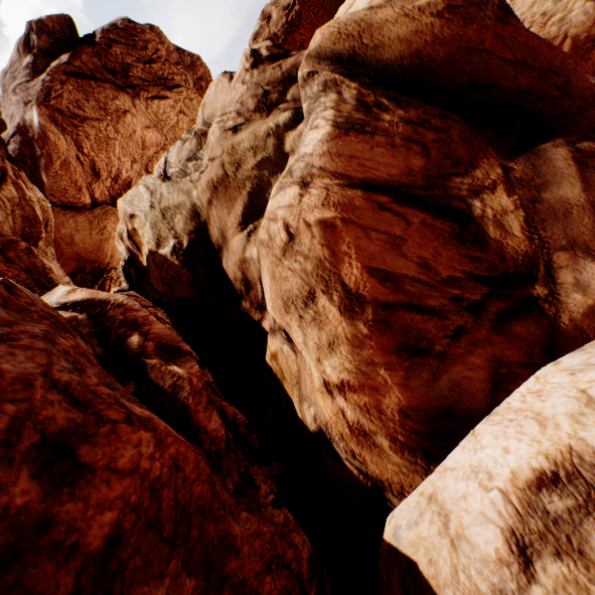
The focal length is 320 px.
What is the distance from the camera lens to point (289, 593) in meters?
3.65

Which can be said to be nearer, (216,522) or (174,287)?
(216,522)

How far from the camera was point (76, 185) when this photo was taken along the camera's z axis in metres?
23.1

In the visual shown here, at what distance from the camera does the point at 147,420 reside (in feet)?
9.94

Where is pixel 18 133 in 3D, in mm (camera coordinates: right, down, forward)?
(-19239, -11332, 22046)

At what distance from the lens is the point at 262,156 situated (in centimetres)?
798

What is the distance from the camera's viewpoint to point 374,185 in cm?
578

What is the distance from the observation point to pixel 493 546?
2602 mm

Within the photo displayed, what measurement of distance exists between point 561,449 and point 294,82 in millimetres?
10663

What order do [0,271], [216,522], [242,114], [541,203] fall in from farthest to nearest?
[242,114] > [0,271] > [541,203] > [216,522]

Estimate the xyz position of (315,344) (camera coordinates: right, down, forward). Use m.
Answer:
(0.29, 0.74, 5.04)

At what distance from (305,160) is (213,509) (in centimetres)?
536

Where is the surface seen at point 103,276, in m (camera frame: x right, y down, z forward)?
(-14.74, -1.61, 24.30)

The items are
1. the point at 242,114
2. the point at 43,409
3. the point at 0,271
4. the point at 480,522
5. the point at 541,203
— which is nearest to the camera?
the point at 43,409

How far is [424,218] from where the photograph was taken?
18.8 ft

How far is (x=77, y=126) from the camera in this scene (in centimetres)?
2287

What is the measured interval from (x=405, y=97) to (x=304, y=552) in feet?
26.3

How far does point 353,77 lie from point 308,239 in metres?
4.26

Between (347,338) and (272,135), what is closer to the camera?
(347,338)

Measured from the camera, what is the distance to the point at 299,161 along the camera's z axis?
575 cm

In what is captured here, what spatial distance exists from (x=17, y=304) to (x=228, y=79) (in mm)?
11639

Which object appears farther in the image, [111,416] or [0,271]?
[0,271]

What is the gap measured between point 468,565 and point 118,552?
2.72m
